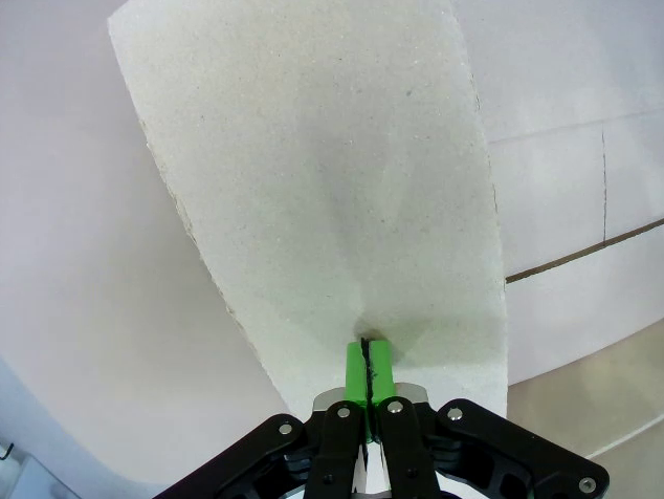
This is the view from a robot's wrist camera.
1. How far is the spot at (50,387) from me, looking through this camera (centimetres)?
32.9
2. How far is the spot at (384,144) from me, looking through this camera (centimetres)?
11.3
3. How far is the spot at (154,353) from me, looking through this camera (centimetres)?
29.2
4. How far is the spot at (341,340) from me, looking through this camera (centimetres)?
15.0
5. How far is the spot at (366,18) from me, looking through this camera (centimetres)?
9.6
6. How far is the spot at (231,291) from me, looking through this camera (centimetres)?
14.4
